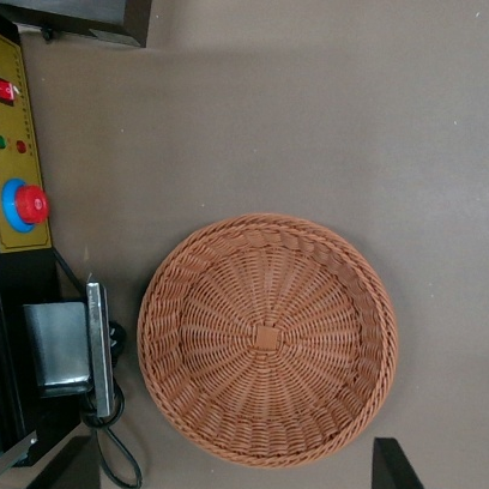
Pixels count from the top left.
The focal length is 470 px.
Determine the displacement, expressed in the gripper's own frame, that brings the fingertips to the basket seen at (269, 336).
Right: 0.3 in, down: 2.4 in and forward: 15.1 in
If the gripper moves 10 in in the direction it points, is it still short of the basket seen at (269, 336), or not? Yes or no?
Yes
